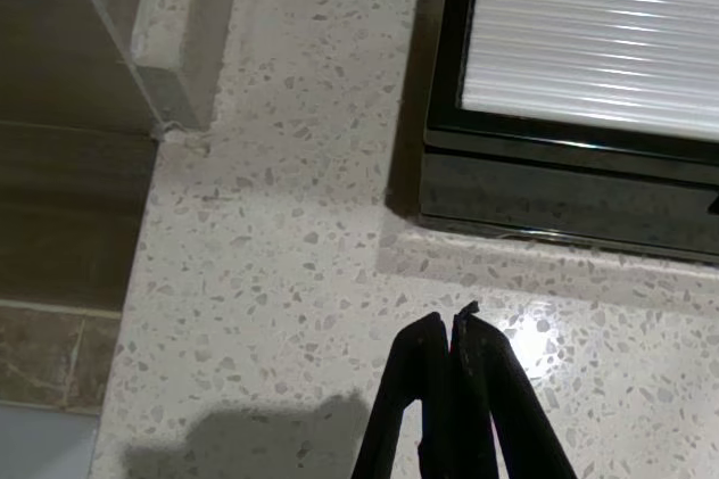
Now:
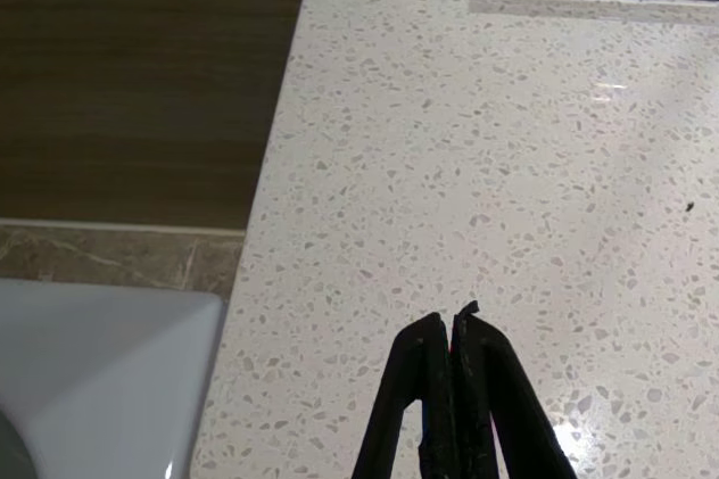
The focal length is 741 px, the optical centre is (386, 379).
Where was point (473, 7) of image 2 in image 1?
[384, 261]
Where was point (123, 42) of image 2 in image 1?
out of view
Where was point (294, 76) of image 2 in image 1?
[121, 382]
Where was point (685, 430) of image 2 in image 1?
out of view
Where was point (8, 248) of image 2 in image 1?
out of view
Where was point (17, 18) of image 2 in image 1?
out of view
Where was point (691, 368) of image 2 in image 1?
out of view
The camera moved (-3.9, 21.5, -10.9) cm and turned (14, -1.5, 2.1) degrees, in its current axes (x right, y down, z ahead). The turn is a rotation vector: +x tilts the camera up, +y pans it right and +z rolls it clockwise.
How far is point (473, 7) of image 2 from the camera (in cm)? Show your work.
Same point in image 1: (384, 261)
Lens distortion: small
Without the rotation = (384, 261) rotated by (-14, 1.5, -2.1) degrees = (402, 443)
Shift in y = 443 - 7 = 436 px
Pixels from centre = 443 - 379 = 64 px
Depth = (focal length * move down - pixels from centre * move ahead) / shift = (741 * 21.5 - 64 * (-10.9)) / 436 = (15931.5 - (-697.6)) / 436 = 16629.1 / 436 = 38.1 cm
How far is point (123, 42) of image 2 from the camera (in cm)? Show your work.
Same point in image 1: out of view, so can't triangulate
Estimated depth: about 46.7 cm
